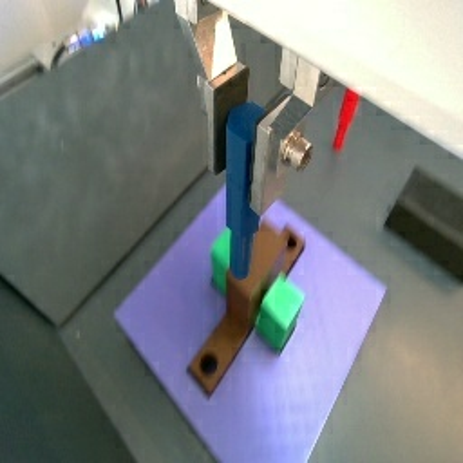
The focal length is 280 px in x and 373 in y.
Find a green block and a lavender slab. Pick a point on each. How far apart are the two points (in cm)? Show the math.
Green block: pixel (277, 319), depth ~ 26.7 cm
Lavender slab: pixel (268, 407), depth ~ 28.2 cm
Difference in the image plane ~ 7.1 cm
Depth difference = 28.2 - 26.7 = 1.5 cm
Total distance = sqrt(difference in the image plane**2 + depth difference**2) = sqrt(7.1**2 + 1.5**2) = 7.3 cm
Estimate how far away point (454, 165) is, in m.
0.494
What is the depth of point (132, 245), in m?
0.426
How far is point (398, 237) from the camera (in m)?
0.431
